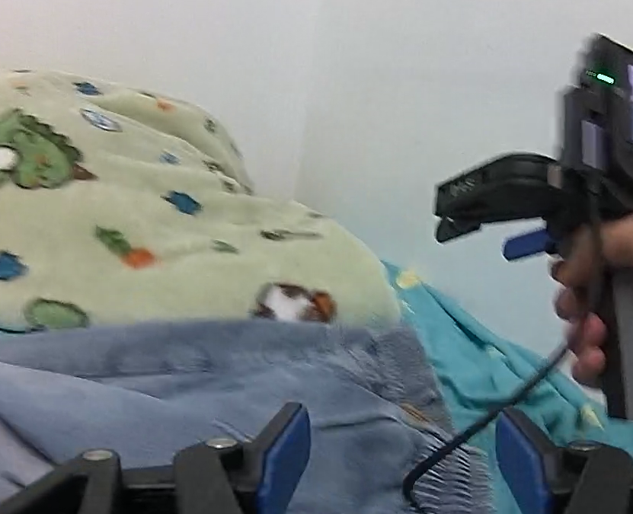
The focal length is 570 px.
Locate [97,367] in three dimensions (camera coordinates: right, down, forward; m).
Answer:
(-0.189, 0.090, 0.454)

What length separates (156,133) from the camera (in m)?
0.970

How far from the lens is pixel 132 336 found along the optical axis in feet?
1.596

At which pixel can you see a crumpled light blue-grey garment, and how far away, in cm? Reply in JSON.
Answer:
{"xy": [101, 412], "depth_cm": 38.8}

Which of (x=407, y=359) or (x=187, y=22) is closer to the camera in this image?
(x=407, y=359)

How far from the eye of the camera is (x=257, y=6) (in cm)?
123.3

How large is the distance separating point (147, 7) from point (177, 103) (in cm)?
25.4

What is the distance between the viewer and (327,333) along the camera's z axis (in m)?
0.539

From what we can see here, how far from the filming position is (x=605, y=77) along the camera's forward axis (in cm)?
21.9

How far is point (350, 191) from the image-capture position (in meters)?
1.175

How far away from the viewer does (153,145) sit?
0.874m

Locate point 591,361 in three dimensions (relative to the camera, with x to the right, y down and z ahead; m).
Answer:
(0.126, 0.048, 0.237)

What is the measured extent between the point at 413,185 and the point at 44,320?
0.644 meters

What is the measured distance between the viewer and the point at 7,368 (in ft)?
1.228

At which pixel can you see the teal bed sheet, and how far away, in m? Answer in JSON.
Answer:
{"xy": [483, 359], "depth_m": 0.605}

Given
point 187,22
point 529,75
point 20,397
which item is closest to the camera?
point 20,397

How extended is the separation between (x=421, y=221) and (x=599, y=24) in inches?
17.83

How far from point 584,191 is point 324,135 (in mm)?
1076

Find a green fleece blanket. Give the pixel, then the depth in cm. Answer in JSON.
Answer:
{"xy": [48, 205], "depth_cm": 64.2}

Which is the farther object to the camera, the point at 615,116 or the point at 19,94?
the point at 19,94
